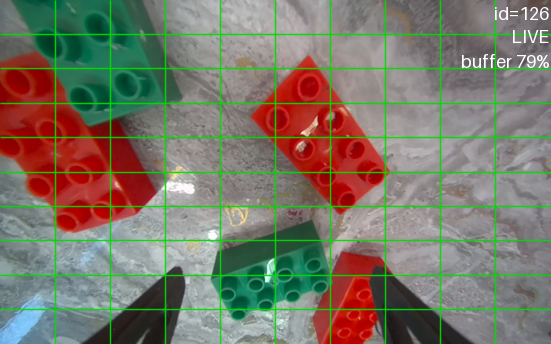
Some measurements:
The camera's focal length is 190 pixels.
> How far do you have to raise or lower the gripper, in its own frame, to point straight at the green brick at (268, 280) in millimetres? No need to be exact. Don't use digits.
fourteen millimetres down
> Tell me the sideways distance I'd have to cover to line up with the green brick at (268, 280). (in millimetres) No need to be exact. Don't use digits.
five millimetres to the left
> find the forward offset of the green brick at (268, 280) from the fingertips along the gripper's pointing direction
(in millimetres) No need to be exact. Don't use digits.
nine millimetres
